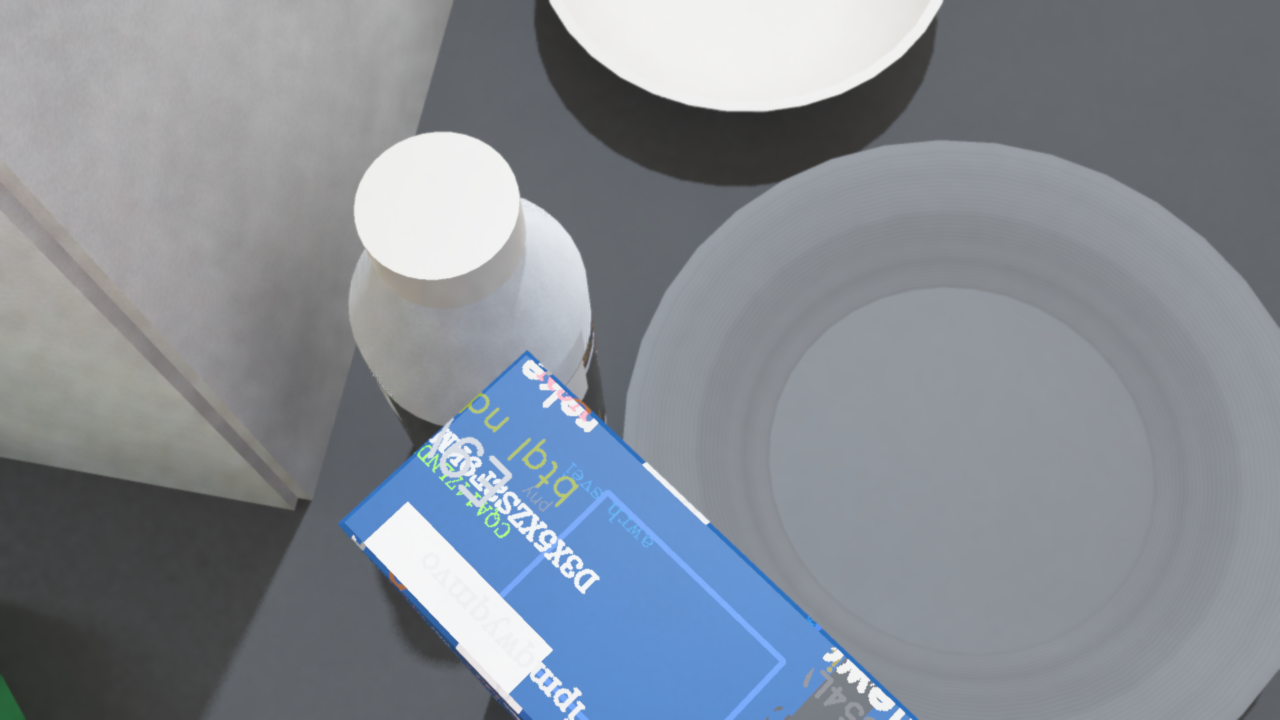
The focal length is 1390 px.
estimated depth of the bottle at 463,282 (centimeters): 25
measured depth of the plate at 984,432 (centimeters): 37
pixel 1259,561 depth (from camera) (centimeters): 34
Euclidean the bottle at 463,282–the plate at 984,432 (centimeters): 17
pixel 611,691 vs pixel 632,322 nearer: pixel 611,691
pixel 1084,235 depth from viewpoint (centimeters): 38
